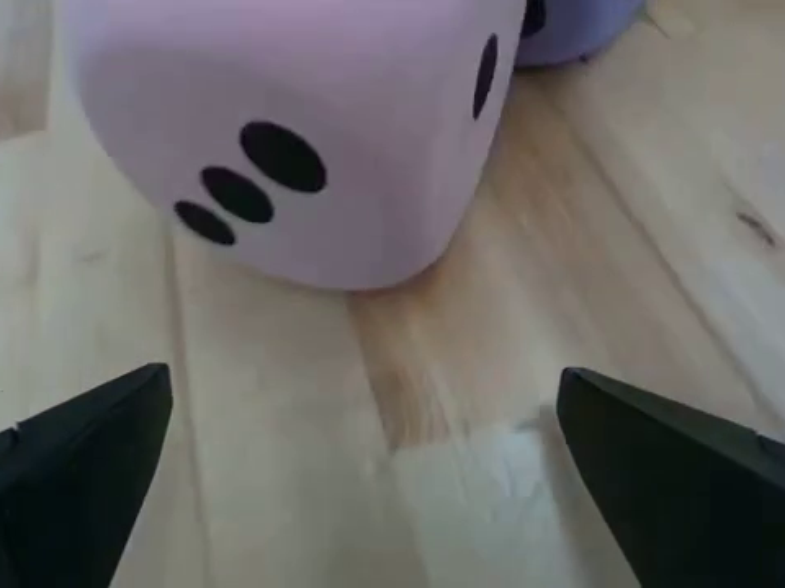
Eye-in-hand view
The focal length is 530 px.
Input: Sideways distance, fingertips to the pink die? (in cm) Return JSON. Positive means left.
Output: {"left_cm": 1.4}
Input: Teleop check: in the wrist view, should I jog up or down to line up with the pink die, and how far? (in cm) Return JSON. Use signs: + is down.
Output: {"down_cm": -5.3}
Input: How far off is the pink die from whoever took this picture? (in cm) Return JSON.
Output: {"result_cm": 8.4}
